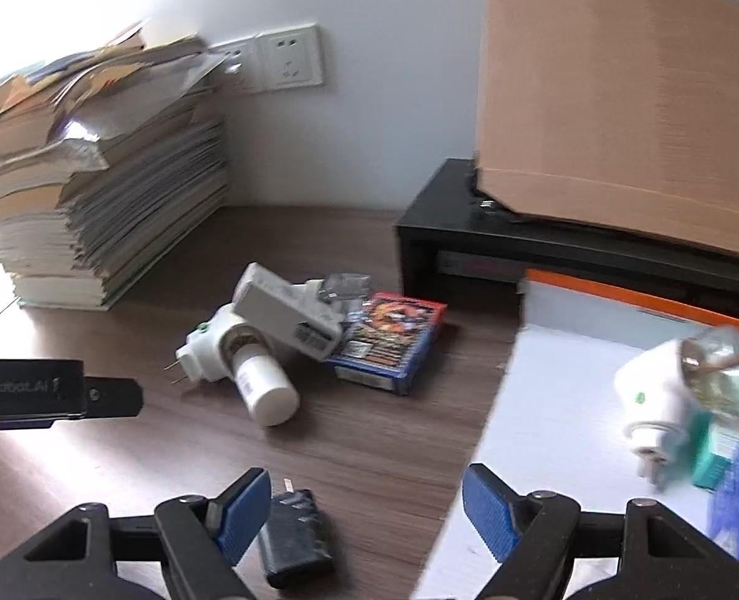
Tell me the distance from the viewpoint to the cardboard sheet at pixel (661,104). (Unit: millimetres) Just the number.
306
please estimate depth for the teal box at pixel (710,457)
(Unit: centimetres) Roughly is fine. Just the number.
20
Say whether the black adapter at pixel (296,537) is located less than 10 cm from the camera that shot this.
No.
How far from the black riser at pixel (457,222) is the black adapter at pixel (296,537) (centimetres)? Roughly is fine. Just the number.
25
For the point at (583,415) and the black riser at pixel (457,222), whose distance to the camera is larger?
black riser at pixel (457,222)
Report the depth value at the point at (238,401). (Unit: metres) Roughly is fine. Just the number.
0.32
